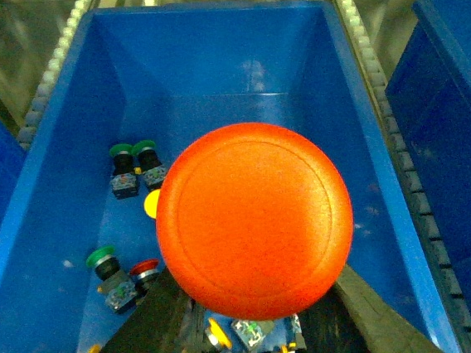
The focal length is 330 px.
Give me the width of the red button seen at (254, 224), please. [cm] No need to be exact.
4 centimeters
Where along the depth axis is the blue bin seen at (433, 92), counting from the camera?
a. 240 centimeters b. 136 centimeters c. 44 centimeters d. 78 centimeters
c.
